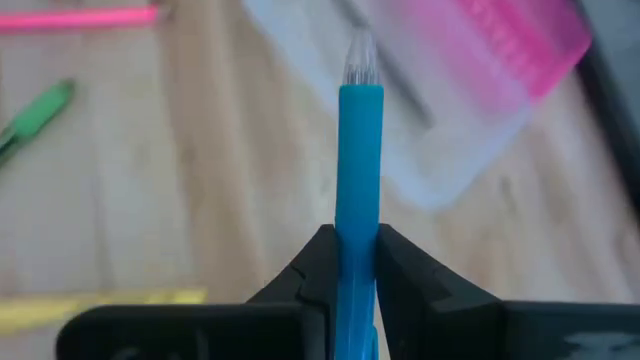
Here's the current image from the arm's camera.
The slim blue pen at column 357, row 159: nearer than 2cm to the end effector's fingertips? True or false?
false
